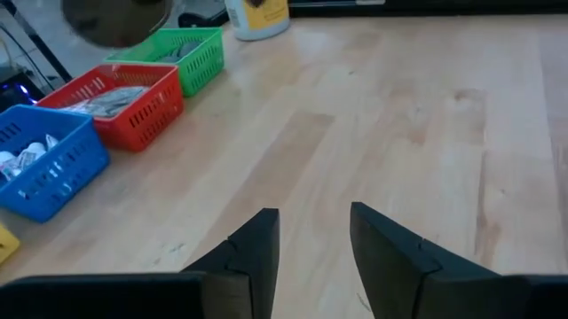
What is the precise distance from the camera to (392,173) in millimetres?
251

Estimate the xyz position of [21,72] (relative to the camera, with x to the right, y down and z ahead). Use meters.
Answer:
(-1.985, -0.685, 2.136)

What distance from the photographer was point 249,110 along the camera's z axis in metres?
0.362

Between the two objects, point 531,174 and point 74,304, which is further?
point 531,174

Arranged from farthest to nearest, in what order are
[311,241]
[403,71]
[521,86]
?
[403,71], [521,86], [311,241]

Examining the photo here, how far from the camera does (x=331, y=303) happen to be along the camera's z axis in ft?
0.606

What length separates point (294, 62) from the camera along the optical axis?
43.5cm

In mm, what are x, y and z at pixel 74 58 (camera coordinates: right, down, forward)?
(-2332, -1155, 3137)

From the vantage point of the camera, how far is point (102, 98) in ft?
1.133

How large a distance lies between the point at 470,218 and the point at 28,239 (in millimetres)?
388

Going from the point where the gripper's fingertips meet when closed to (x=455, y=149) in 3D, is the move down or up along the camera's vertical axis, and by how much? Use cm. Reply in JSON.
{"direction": "up", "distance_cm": 3.2}

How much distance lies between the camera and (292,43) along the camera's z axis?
48.5cm

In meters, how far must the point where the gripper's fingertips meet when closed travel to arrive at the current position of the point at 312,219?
0.126

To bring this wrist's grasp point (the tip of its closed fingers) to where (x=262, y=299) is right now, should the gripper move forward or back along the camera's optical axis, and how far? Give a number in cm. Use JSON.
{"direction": "back", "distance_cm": 3.7}

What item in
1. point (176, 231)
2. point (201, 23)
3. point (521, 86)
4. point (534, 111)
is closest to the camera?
point (176, 231)

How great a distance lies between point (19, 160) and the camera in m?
0.315

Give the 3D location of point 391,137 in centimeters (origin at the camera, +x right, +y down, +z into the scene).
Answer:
(10.3, -2.5, 28.1)

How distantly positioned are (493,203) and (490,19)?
1.167ft

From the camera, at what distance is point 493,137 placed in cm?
25.9

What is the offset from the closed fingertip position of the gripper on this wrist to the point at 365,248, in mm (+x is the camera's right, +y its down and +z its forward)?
(14, 8, -20)

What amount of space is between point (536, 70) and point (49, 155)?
1.680 feet

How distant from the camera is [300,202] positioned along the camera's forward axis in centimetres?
24.7

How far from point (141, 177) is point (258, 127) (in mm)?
139

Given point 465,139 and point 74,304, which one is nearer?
point 74,304

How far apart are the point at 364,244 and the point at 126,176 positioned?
298mm

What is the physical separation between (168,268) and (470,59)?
0.407 metres

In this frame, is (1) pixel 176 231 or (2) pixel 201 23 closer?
(1) pixel 176 231
